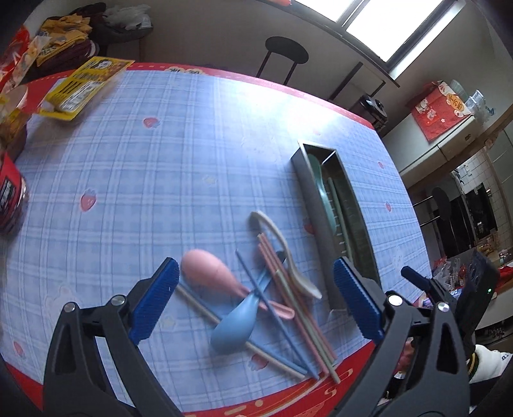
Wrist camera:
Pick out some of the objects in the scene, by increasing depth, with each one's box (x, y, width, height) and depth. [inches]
blue spoon: [210, 251, 75, 103]; 6.5 in
pink spoon: [181, 249, 114, 71]; 7.8 in
chopstick: [259, 233, 78, 130]; 8.4 in
white spoon: [251, 210, 71, 89]; 9.1 in
chopstick: [328, 177, 25, 85]; 12.0 in
gray utensil box: [291, 141, 90, 169]; 12.5 in
green spoon: [308, 154, 29, 81]; 13.4 in
black stool: [256, 36, 53, 49]; 30.8 in

